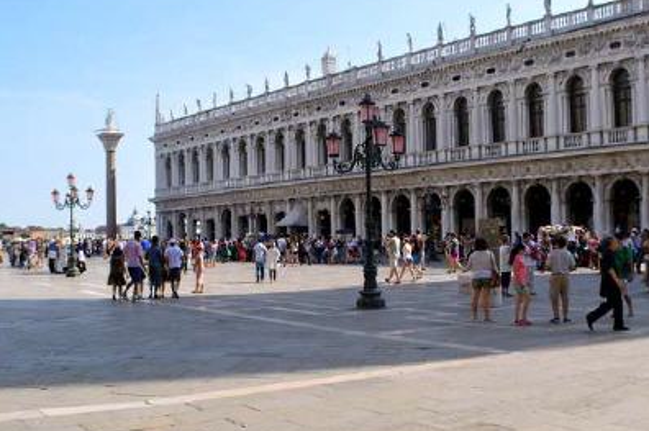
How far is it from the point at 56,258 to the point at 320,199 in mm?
19583

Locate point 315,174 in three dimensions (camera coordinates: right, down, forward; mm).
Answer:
(-549, -2570, 50433)

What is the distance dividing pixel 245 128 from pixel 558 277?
46.7 metres

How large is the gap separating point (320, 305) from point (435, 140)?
28.3 metres

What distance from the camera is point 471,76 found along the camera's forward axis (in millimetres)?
40839

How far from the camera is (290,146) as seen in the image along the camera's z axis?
52.9 metres

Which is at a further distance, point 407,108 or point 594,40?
point 407,108

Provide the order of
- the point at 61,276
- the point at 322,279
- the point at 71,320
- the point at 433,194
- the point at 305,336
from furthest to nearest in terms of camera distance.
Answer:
the point at 433,194, the point at 61,276, the point at 322,279, the point at 71,320, the point at 305,336

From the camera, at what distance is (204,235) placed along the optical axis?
63.2m

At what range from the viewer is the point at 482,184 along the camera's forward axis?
131 feet

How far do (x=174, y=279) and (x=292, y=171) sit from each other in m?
33.4

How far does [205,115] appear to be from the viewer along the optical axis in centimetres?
6274

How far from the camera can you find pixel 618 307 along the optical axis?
1106cm

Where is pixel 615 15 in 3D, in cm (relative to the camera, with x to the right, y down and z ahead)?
(1279, -878, 3475)

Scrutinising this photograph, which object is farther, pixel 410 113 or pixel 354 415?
pixel 410 113

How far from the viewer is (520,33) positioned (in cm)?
3868

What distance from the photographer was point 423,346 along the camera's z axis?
10276 mm

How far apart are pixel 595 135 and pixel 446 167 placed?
8.74 m

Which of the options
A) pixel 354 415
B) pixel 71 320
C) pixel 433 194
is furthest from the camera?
pixel 433 194

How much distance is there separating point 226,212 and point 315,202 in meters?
11.9

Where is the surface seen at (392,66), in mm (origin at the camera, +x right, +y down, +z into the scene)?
(3886, -8467, 45499)

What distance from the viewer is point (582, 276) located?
974 inches

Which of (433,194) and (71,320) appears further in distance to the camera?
(433,194)
